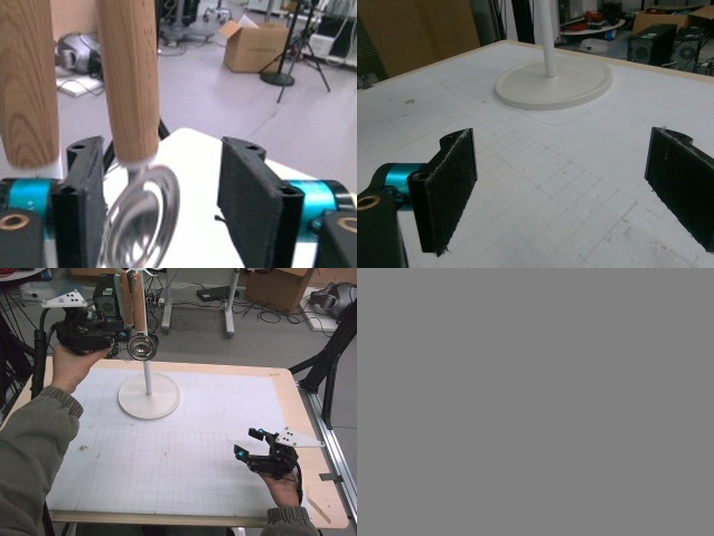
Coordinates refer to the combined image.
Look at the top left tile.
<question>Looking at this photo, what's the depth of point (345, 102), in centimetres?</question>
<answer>270.0 cm, roughly.</answer>
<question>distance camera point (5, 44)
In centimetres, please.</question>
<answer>10.3 cm, roughly.</answer>
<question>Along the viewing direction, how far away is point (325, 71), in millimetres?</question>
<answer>It's about 3306 mm away.</answer>
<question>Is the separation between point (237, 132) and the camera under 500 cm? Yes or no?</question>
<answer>yes</answer>
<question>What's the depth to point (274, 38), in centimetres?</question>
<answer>293.5 cm, roughly.</answer>
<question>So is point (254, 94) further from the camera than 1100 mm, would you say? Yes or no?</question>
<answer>yes</answer>
